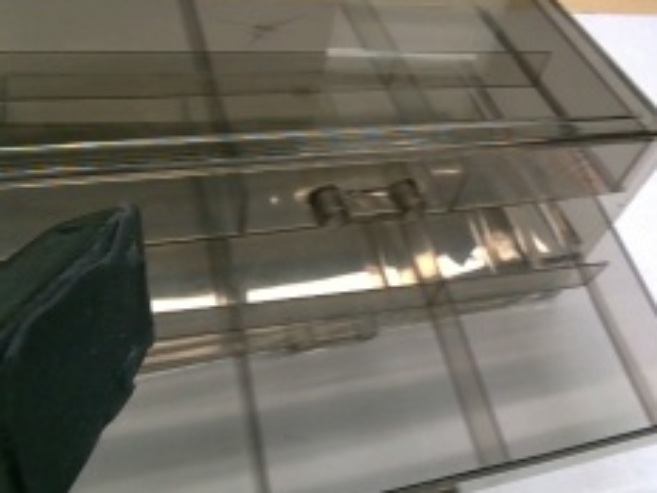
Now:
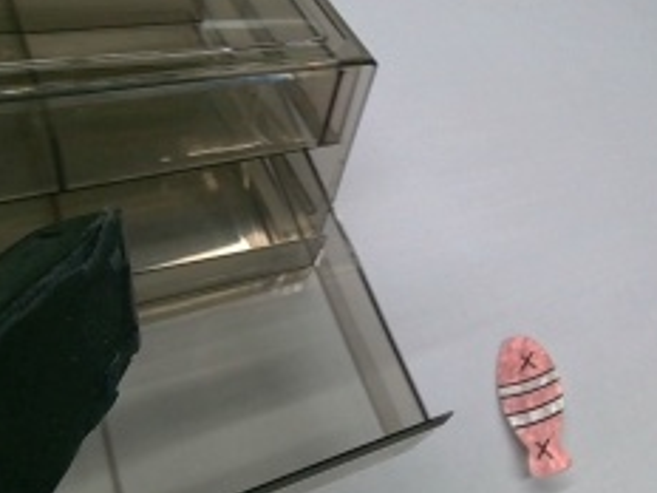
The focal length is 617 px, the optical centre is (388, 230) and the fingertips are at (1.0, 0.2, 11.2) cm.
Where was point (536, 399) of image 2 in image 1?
out of view
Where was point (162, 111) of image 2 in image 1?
[502, 162]
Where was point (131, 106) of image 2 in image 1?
[498, 157]
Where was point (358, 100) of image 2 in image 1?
[653, 161]
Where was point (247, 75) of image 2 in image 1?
[576, 139]
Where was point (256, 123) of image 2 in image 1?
[572, 173]
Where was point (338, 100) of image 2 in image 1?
[640, 160]
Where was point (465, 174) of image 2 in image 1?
out of view
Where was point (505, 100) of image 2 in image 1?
out of view
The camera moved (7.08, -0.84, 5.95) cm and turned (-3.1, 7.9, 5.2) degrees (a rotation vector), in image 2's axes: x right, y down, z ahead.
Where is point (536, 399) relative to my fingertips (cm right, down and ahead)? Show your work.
Match in image 1: out of view, so can't triangulate
Depth ~ 22.9 cm
Right of the camera = (x - centre x) * depth / focal length = (536 - 388) * 22.9 / 617 = 5.5 cm
Down from the camera = (y - centre y) * depth / focal length = (399 - 230) * 22.9 / 617 = 6.3 cm
Offset = (right, down, depth) - fingertips = (5.5, 6.3, 22.9) - (1.0, 0.2, 11.2) = (4.5, 6.1, 11.7) cm
Between the fingers? no
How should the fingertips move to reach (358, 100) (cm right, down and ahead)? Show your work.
Match in image 1: (653, 161)
Lens distortion: small
Without the rotation = (653, 161) rotated by (3.1, -7.9, -5.2) degrees = (551, 112)
Disparity in x = 551 - 358 = 193 px
Pixels from centre = 551 - 388 = 163 px
Depth = (focal length * move right - pixels from centre * move ahead) / disparity = (617 * 7.08 - 163 * 5.95) / 193 = (4368.36 - 969.85) / 193 = 3398.51 / 193 = 17.6 cm
Right of the camera = (x - centre x) * depth / focal length = (358 - 388) * 17.6 / 617 = -0.9 cm
Down from the camera = (y - centre y) * depth / focal length = (100 - 230) * 17.6 / 617 = -3.7 cm
Offset = (right, down, depth) - fingertips = (-0.9, -3.7, 17.6) - (1.0, 0.2, 11.2) = (-1.9, -3.9, 6.4) cm
Between the fingers? no
